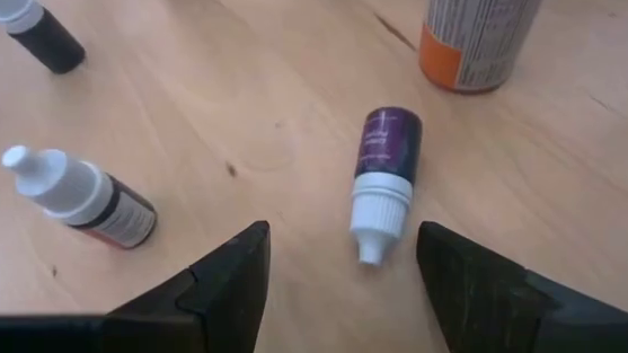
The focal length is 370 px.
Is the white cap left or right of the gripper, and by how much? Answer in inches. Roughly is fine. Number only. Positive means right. -3
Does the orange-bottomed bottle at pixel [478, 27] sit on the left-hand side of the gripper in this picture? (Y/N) N
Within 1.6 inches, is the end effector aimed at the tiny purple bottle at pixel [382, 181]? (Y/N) Y
